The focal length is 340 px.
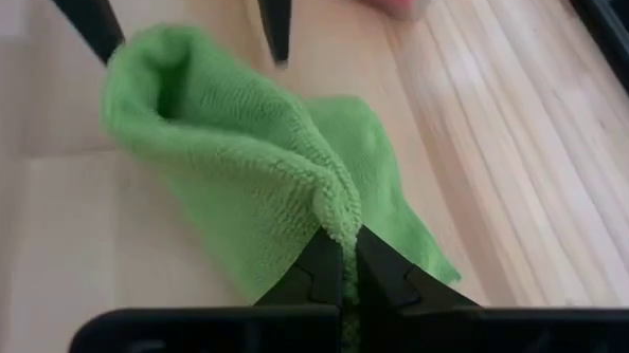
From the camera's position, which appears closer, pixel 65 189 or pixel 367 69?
pixel 65 189

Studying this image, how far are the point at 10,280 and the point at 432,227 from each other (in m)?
0.23

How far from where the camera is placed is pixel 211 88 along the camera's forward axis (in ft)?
0.42

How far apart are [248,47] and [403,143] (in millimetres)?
132

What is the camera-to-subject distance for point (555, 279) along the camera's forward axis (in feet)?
0.79

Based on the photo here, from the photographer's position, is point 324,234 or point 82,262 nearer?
point 324,234

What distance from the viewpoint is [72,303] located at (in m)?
0.16

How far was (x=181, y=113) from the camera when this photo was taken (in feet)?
0.43

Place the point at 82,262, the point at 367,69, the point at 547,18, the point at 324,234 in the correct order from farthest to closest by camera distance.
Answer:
the point at 547,18, the point at 367,69, the point at 82,262, the point at 324,234

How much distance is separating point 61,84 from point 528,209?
12.83 inches

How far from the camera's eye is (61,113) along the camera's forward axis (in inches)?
7.57

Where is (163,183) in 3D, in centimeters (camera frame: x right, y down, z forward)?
(-8.4, 0.4, 19.2)

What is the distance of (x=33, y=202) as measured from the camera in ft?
0.56

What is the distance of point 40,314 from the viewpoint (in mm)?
154

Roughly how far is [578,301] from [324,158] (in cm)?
24.4

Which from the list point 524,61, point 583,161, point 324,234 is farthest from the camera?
point 524,61

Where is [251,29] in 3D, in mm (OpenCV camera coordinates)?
(-46, -109, 254)

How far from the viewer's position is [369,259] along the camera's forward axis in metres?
0.08

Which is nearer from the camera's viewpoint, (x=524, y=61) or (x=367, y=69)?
(x=367, y=69)

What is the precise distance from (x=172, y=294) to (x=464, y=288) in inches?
6.85

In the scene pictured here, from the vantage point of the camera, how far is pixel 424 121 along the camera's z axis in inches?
10.42

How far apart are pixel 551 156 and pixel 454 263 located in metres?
0.15

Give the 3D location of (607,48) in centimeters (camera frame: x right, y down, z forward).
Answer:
(32.3, -14.2, 37.4)
